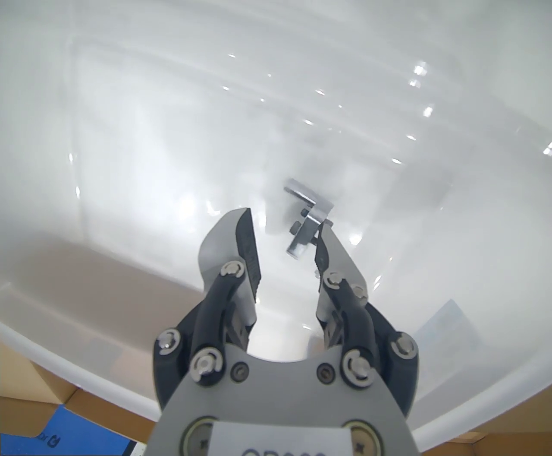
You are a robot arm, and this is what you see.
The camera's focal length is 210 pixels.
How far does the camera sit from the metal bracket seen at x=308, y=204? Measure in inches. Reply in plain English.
Seen from the camera, the metal bracket seen at x=308, y=204 lies at a depth of 5.7 inches.
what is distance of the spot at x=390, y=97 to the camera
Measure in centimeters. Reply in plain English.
Measured from the camera, the spot at x=390, y=97 is 10.9 centimeters away.
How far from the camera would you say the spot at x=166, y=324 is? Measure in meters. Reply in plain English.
Measured from the camera, the spot at x=166, y=324 is 0.159 meters away.
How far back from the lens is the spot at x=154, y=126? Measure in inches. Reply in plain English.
The spot at x=154, y=126 sits 5.3 inches from the camera.
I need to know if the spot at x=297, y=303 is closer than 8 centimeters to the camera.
no
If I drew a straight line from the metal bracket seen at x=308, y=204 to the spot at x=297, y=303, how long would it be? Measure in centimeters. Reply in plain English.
The distance from the metal bracket seen at x=308, y=204 to the spot at x=297, y=303 is 9.5 centimeters.
